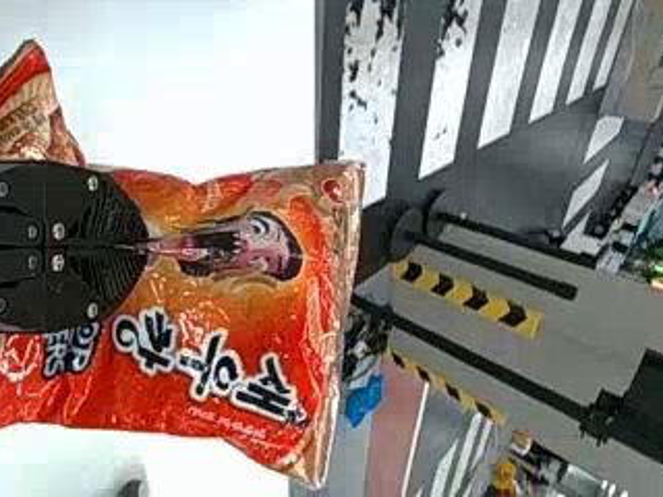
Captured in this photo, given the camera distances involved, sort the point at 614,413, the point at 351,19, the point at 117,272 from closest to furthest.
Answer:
the point at 117,272 → the point at 614,413 → the point at 351,19

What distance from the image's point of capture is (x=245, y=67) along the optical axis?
44.9 centimetres

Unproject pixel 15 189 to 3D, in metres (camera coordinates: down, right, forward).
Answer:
(-0.021, -0.114, 0.151)

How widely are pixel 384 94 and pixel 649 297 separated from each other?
1581 mm

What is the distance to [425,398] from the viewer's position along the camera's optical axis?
4.33 m

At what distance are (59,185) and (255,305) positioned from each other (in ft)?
0.33

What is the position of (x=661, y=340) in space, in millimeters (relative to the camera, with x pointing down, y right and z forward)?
(411, 1460, 2137)

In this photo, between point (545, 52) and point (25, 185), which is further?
point (545, 52)

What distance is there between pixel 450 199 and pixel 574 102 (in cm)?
274.7

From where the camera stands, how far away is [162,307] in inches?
8.77

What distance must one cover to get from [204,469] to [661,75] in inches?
319.40

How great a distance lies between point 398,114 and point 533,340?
4.321 feet

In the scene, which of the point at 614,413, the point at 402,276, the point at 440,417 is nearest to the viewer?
the point at 614,413

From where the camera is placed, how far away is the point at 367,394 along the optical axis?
2.89 metres

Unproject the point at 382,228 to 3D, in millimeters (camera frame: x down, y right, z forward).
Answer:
(-106, 265, 2456)

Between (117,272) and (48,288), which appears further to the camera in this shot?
(117,272)

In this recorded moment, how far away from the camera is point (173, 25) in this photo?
0.37 meters

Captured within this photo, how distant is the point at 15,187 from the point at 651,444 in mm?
1679

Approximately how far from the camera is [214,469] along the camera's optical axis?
0.63 meters

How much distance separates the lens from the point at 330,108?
179.1 cm

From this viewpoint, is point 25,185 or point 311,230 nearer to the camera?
point 25,185

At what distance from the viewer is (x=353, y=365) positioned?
104.97 inches

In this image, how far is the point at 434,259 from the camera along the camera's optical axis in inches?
105.33
